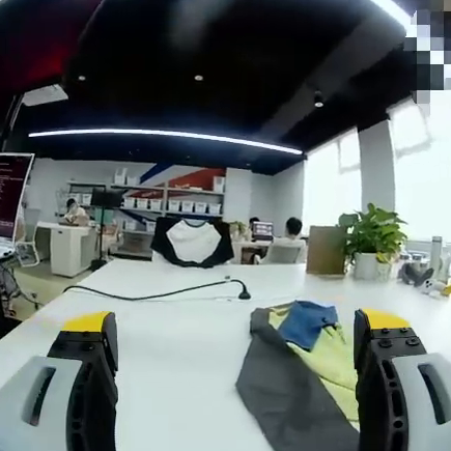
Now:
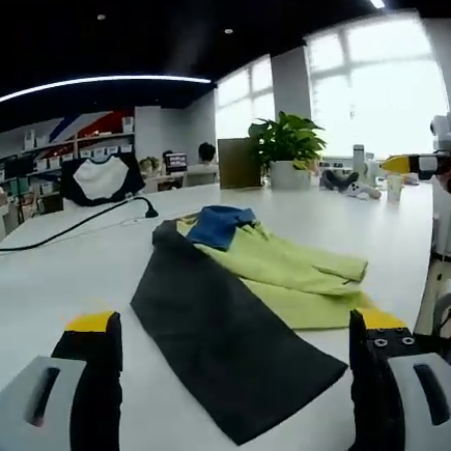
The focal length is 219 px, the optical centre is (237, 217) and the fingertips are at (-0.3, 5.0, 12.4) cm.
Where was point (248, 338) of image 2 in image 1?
[321, 421]
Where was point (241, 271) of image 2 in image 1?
[321, 371]
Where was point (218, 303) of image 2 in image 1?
[303, 396]
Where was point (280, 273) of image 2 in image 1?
[352, 378]
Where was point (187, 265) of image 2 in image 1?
[279, 361]
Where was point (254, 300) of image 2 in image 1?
[329, 397]
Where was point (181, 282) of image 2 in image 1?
[274, 375]
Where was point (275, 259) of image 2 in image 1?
[349, 364]
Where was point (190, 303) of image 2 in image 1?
[280, 392]
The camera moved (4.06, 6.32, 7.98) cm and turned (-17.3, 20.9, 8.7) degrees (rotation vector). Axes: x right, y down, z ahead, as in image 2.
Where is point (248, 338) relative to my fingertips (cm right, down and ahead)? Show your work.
Match in image 1: (321, 421)
Lens distortion: too large to triangulate
Depth ≈ 15.0 cm
Right of the camera ≈ 0.9 cm
Down from the camera ≈ 9.3 cm
From the fingertips = (right, down, depth) - fingertips = (0.9, 9.3, 15.0) - (-0.3, 5.0, 12.4) = (1.2, 4.3, 2.6) cm
Would the fingertips close on that exact spot? no
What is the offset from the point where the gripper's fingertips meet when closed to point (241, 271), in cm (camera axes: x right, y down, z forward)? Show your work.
Match in image 1: (321, 371)
Lens distortion: too large to triangulate
Depth ≈ 24.6 cm
Right of the camera = (x - centre x) * depth / focal length = (241 - 237) * 24.6 / 219 = 0.4 cm
Down from the camera = (y - centre y) * depth / focal length = (271 - 217) * 24.6 / 219 = 6.1 cm
From the fingertips = (right, down, depth) - fingertips = (0.4, 6.1, 24.6) - (-0.3, 5.0, 12.4) = (0.7, 1.1, 12.2) cm
Would the fingertips close on that exact spot? no
